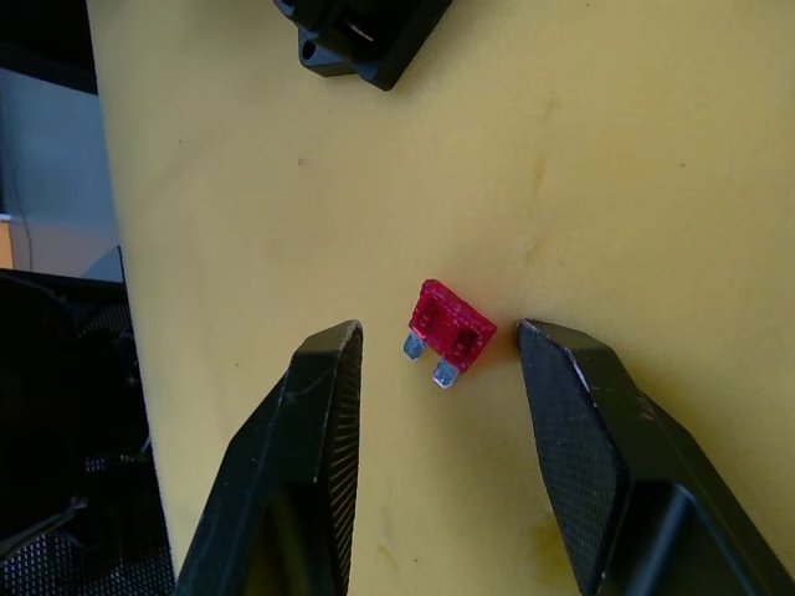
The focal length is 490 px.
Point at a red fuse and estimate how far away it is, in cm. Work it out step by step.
Pixel: (445, 323)
Edge pixels: (413, 313), (473, 359)
Span in pixels = sqrt((473 - 413)**2 + (359 - 313)**2) = 76 px
True span ~ 1.7 cm
Depth = focal length * true span / span in pixels = 490 * 1.7 / 76 = 11.0 cm
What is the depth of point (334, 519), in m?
0.064
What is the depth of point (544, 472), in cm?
8.5
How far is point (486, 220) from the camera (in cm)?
10.5
